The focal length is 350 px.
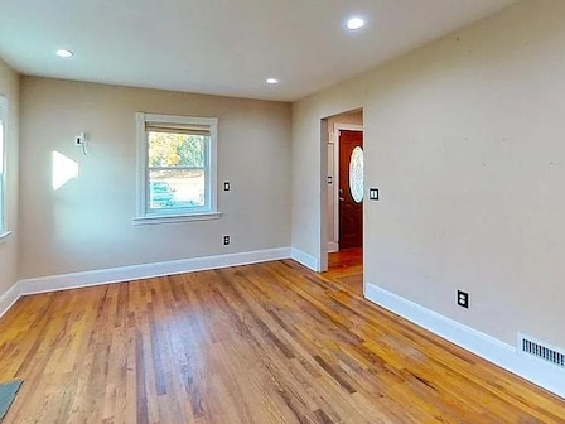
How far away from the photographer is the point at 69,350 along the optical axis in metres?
2.56

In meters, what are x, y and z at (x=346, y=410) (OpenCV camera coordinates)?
(0.35, 1.11, 2.01)

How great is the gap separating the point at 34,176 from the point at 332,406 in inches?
150

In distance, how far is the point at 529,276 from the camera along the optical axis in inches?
95.9

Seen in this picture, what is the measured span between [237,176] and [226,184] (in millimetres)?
219

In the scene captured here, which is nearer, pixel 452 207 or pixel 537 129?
pixel 537 129

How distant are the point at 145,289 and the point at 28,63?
2625mm

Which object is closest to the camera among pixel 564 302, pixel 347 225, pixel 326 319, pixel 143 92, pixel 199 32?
pixel 564 302

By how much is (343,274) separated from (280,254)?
1.13 metres

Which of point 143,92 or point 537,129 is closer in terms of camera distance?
point 537,129

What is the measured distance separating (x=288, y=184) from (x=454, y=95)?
9.65 feet

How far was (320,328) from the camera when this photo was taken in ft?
10.2

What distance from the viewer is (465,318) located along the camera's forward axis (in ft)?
9.35

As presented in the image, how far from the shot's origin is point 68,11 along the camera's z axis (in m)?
2.30

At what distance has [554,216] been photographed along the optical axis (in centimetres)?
229

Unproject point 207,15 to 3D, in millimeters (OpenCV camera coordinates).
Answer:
(-530, -1368, 2427)

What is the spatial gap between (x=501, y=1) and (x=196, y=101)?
11.2 feet

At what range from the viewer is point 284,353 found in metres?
2.64

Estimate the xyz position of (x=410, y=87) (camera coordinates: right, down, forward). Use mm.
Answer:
(1149, -1128, 3291)

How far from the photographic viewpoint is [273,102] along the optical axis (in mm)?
5252

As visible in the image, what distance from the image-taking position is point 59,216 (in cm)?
391

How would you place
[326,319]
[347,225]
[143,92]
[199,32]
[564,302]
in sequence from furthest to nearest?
[347,225] → [143,92] → [326,319] → [199,32] → [564,302]

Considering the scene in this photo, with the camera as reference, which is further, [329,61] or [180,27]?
[329,61]
